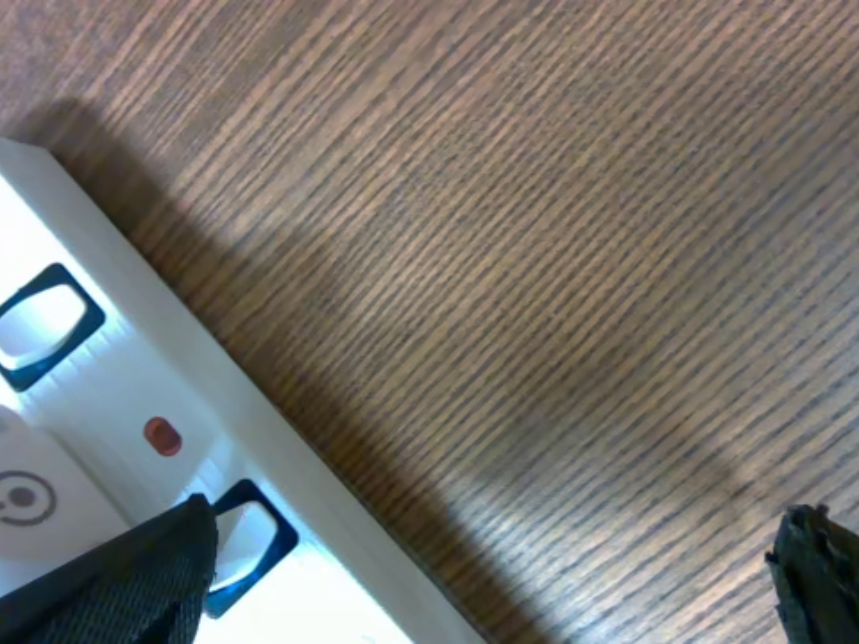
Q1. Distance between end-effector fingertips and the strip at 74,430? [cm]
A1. 7.9

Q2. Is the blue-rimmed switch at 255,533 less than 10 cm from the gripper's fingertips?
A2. Yes

